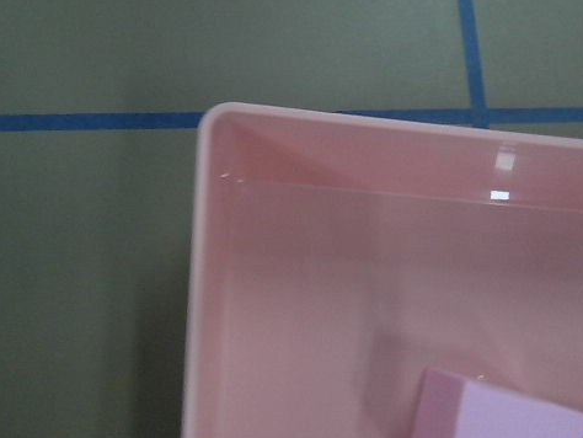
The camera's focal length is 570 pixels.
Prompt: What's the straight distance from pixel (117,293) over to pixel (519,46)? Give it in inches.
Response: 11.8

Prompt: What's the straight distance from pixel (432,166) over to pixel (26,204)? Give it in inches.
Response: 9.3

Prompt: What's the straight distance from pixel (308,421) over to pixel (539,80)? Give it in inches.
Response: 10.2

